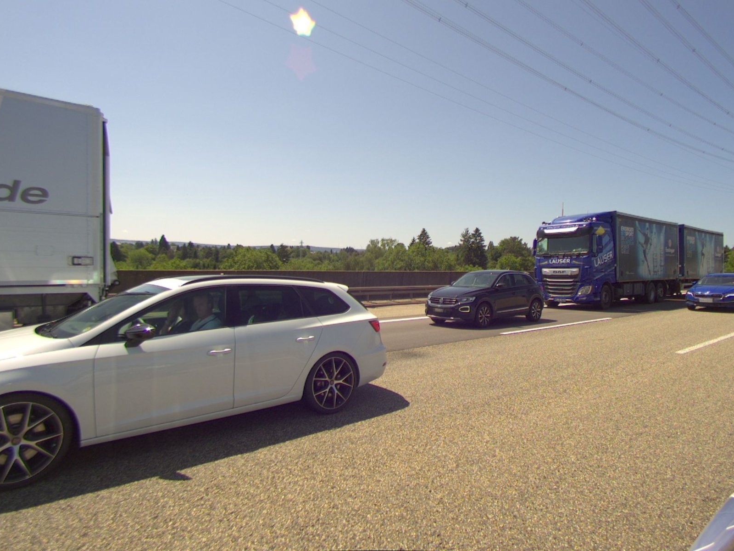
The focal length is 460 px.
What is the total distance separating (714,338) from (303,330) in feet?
33.4

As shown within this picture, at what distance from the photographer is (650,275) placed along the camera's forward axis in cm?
2058

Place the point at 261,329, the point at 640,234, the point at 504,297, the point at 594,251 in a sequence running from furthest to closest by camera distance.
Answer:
the point at 640,234
the point at 594,251
the point at 504,297
the point at 261,329

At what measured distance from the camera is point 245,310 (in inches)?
172

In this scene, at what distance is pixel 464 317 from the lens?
1194 cm

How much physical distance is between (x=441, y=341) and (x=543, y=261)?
1101 centimetres

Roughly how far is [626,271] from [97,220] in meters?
19.4

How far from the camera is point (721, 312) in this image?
52.8ft

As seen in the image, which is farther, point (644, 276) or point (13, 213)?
point (644, 276)

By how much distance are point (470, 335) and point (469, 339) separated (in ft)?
1.64

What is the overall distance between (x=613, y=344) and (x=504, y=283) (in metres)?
3.76

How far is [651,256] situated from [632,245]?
2207mm

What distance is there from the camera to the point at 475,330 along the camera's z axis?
11354 mm

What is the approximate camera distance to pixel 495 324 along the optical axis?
41.5 feet

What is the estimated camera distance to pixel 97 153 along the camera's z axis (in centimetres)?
649

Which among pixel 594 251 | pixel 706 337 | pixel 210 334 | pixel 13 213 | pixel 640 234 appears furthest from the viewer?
pixel 640 234

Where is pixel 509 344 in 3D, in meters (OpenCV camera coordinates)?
(2.94, 1.36, 9.29)

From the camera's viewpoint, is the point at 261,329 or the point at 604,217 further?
the point at 604,217

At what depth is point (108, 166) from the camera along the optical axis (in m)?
6.62

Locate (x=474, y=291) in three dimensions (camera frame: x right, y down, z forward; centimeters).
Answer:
(287, 42, 1206)

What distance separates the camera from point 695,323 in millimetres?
13004

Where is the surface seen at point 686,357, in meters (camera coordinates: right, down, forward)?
(5.56, 1.37, 7.78)
